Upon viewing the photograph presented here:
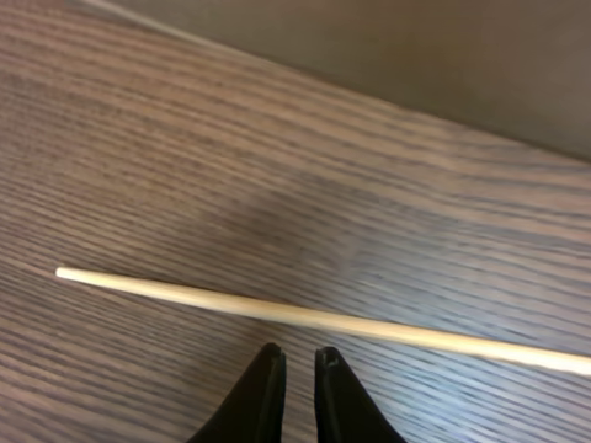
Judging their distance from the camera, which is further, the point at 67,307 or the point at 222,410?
the point at 67,307

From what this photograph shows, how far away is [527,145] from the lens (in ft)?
0.570

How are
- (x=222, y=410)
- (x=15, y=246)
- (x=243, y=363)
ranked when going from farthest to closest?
(x=15, y=246) > (x=243, y=363) > (x=222, y=410)

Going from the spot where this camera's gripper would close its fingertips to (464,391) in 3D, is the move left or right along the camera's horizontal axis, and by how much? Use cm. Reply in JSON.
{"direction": "right", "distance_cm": 6.3}

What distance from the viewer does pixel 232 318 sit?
16.0cm

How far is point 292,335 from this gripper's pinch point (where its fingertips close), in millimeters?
63

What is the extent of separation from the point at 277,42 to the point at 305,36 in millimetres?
17

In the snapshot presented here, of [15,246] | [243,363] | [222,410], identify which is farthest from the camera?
[15,246]

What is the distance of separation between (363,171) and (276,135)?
4.3cm

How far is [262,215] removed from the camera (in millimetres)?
172

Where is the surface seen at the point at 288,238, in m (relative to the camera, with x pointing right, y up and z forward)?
(-0.003, -0.007, 0.169)

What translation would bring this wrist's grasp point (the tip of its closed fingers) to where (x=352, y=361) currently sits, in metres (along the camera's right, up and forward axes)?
(0.021, -0.020, 0.057)

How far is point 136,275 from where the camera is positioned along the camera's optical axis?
0.551 feet

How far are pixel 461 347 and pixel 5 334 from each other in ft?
0.599

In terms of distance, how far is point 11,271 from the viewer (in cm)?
17.2

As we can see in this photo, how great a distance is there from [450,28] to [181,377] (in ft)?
0.543

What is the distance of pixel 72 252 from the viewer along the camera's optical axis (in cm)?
17.3

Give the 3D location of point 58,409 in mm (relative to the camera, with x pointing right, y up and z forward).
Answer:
(-91, -72, 154)

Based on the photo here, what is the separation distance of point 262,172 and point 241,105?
36 millimetres

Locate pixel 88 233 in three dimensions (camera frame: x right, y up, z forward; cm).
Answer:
(-9.0, -0.5, 17.5)

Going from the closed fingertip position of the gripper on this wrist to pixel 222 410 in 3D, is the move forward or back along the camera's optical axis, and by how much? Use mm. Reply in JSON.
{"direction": "back", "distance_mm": 32}

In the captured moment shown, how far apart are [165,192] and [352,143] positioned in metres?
0.086

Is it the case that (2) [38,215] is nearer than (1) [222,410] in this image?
No

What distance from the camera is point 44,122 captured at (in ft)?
0.633

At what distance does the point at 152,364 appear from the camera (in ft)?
0.515

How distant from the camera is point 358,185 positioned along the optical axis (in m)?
0.173
